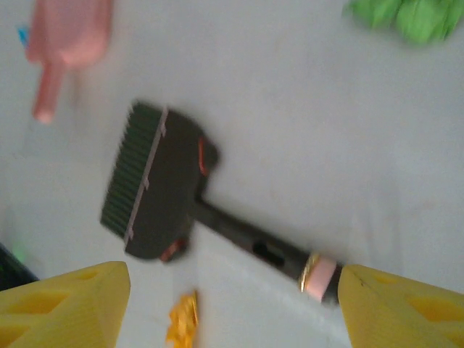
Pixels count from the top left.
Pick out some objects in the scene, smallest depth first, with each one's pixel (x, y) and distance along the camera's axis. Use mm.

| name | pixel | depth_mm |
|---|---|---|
| green leafy object | [421, 22] | 171 |
| small orange object | [183, 317] | 252 |
| black brush | [164, 162] | 269 |
| pink dustpan | [65, 35] | 381 |
| small blue object | [23, 31] | 405 |

